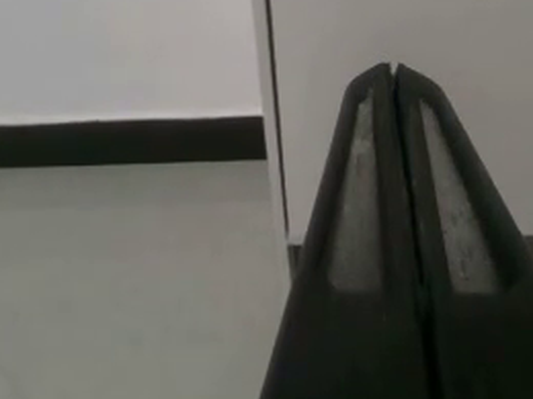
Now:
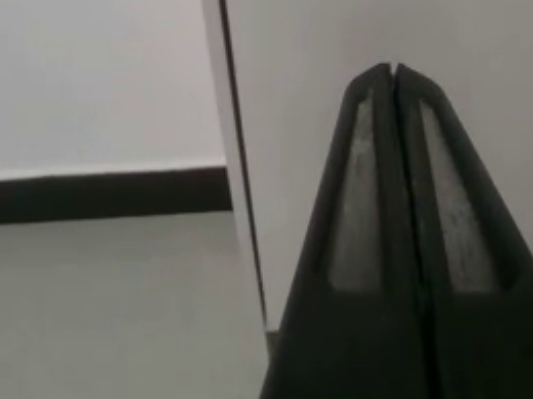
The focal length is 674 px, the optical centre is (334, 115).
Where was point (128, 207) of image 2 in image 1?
[163, 151]
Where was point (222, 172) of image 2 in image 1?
[259, 122]
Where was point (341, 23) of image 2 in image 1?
out of view
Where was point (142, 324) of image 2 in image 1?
[176, 251]
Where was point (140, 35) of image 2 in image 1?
out of view
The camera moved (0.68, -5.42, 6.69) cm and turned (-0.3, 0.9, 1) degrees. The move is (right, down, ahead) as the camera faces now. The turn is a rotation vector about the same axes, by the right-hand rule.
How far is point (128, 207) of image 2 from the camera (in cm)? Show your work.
Match in image 1: (163, 151)
Lens distortion: small
With the camera's turn undone = (163, 151) rotated by (0.3, -0.9, -1) degrees = (152, 151)
Disparity in y = 151 − 207 = -56 px
Pixels from centre = 151 − 115 = 36 px
Depth = (focal length × move down − pixels from centre × move ahead) ÷ disparity = (674 × (-5.42) − 36 × 6.69) ÷ (-56) = (-3653.08 − 240.84) ÷ (-56) = -3893.92 ÷ (-56) = 69.5 cm
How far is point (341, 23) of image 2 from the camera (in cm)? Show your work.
Match in image 1: out of view, so can't triangulate
Estimated depth ≈ 31.3 cm
